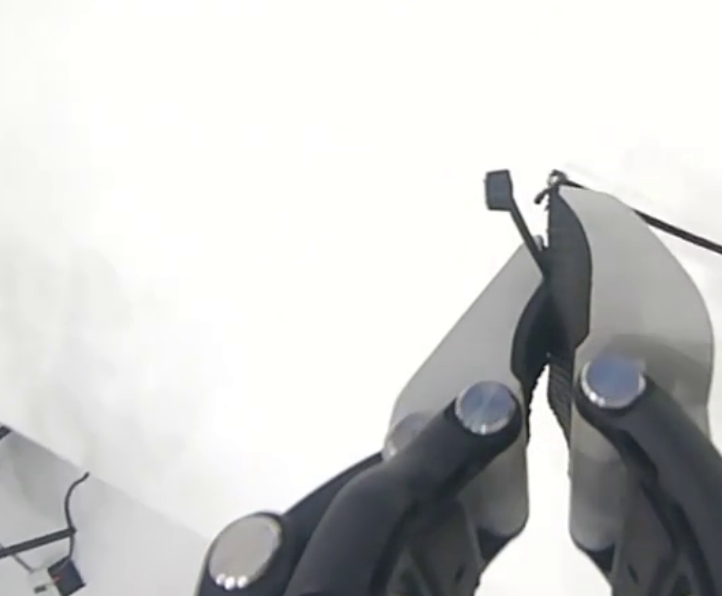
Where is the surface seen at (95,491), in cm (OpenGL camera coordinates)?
(-82.9, -64.6, -256.8)

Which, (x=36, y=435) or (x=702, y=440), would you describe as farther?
(x=36, y=435)

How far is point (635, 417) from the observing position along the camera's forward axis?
7.6 centimetres

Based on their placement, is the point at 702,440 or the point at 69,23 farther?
the point at 69,23

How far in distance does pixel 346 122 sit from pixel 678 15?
139 millimetres

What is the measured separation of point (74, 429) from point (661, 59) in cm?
48.2

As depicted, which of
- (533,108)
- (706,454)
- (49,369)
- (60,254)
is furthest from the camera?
(49,369)

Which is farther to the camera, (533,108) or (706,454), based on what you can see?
(533,108)

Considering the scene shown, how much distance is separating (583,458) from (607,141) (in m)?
0.13

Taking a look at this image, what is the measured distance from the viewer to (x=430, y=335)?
0.861 ft

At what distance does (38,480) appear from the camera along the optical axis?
2847 millimetres

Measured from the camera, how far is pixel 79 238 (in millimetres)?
436

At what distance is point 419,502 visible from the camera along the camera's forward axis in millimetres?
77

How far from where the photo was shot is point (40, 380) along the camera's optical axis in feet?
1.77

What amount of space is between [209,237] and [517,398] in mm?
280

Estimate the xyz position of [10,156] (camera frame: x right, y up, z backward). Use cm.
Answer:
(-20.1, 9.2, -45.9)

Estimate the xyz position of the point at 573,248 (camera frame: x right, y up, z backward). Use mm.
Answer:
(38, 9, -101)

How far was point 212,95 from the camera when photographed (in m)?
0.31

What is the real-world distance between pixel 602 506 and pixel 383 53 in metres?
0.20

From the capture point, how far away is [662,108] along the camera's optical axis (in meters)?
0.17

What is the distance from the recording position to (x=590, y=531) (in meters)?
0.09

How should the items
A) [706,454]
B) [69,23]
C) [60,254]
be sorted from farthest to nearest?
[60,254] → [69,23] → [706,454]

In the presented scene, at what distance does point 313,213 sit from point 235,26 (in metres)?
0.09
